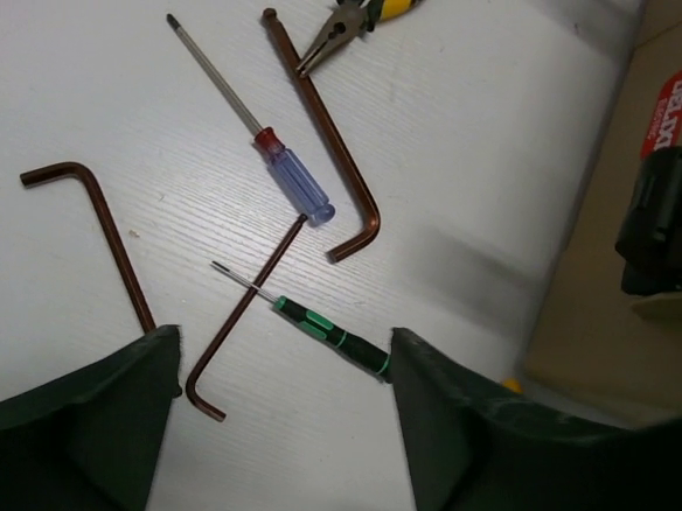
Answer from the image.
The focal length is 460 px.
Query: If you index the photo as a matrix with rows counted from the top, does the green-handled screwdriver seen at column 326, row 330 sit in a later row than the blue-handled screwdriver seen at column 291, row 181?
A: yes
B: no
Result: A: yes
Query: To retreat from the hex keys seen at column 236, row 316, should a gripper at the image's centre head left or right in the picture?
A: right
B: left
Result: A: right
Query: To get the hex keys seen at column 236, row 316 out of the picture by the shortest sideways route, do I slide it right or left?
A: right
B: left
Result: B: left
